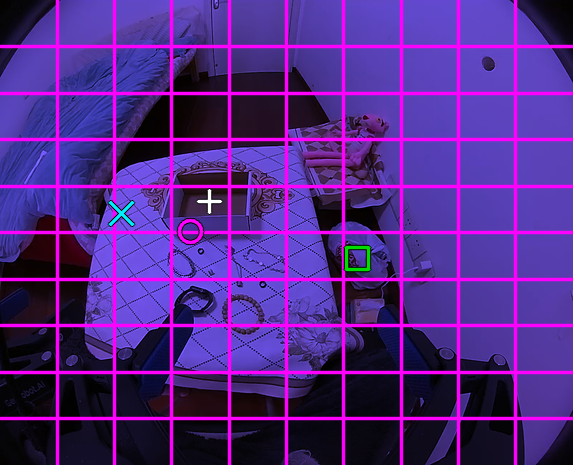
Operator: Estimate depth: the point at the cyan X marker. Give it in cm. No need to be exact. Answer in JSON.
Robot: {"result_cm": 47}
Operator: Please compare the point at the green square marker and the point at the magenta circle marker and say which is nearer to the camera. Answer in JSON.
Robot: {"result": "point at the magenta circle marker"}
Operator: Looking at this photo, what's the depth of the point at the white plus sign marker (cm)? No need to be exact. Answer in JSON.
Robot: {"result_cm": 50}
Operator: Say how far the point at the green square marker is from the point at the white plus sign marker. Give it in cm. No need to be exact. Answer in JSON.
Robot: {"result_cm": 54}
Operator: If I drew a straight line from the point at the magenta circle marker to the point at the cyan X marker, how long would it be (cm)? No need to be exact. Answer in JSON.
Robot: {"result_cm": 24}
